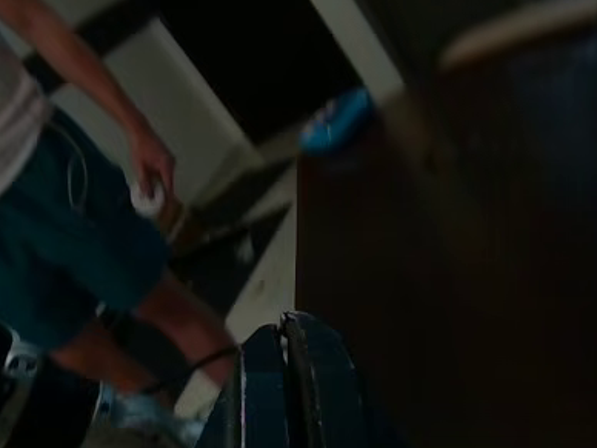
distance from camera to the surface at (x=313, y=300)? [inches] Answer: 14.6 inches or so.
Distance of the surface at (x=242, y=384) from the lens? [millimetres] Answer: It's roughly 83 millimetres from the lens.
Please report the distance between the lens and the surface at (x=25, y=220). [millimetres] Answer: It's roughly 1083 millimetres from the lens.
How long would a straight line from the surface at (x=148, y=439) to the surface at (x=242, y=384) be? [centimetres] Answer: Just about 32.9 centimetres.
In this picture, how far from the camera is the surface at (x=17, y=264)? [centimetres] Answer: I'd estimate 110.9 centimetres.
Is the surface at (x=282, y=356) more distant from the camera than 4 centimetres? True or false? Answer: true
